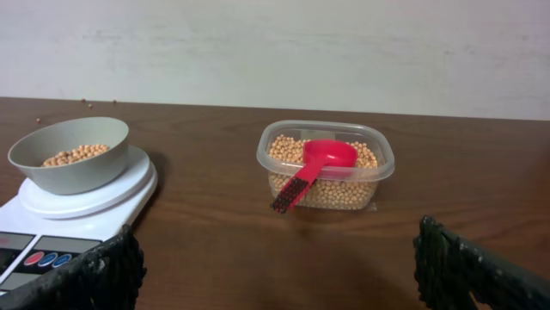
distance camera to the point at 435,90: 57.2 centimeters
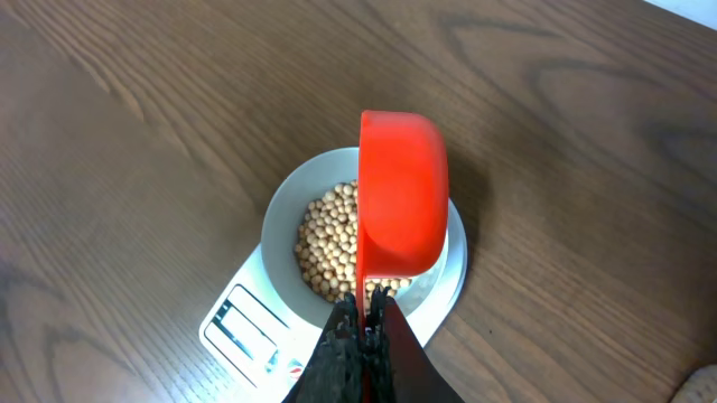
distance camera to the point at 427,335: 27.0 centimeters
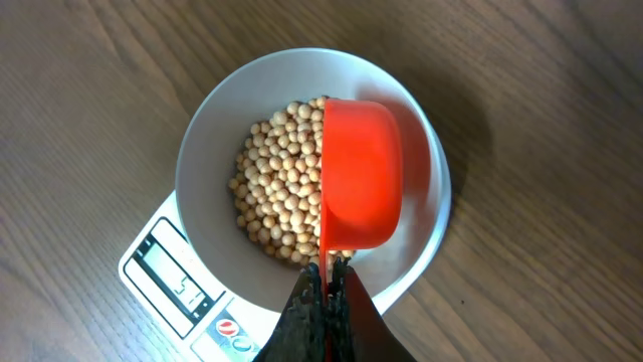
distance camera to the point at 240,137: 18.3 centimeters
